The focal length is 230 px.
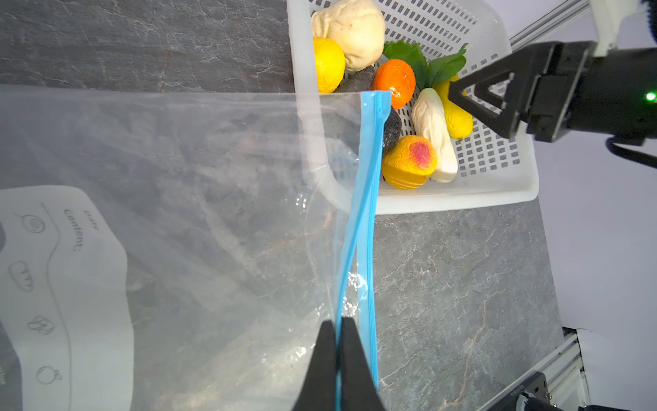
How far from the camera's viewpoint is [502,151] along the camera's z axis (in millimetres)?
347

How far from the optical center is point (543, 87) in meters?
0.18

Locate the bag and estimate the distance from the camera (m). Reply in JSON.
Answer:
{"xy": [214, 214], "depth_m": 0.210}

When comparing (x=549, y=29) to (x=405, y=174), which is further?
(x=549, y=29)

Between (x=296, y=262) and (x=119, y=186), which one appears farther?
(x=296, y=262)

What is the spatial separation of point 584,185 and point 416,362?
56.7 centimetres

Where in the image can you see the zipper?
[365,214]

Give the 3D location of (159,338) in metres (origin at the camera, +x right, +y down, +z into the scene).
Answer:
(-0.134, 0.098, 0.179)

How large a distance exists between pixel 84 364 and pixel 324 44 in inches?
12.19

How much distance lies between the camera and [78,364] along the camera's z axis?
15.6 centimetres

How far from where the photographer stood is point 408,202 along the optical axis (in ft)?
0.62

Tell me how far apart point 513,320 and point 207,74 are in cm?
59.8

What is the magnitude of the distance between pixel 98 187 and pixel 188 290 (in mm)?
99

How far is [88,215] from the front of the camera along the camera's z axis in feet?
0.56

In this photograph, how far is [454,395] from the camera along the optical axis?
1.063ft

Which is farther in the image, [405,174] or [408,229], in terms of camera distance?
[408,229]

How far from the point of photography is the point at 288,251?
0.783ft

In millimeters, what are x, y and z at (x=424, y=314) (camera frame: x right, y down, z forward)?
(127, 145, 319)

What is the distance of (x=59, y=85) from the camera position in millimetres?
172
